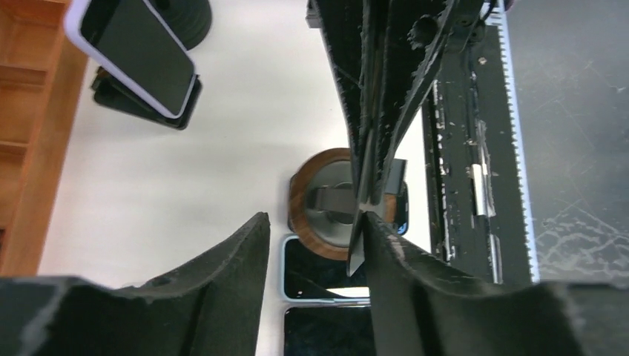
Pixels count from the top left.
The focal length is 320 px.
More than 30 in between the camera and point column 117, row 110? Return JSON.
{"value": false}
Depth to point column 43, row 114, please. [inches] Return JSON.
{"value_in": 13.1}
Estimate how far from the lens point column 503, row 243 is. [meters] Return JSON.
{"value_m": 0.421}
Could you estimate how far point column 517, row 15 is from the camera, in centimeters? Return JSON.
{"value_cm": 49.5}
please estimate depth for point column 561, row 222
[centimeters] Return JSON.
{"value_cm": 43.8}
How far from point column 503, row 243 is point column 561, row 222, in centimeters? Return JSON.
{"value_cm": 9.5}
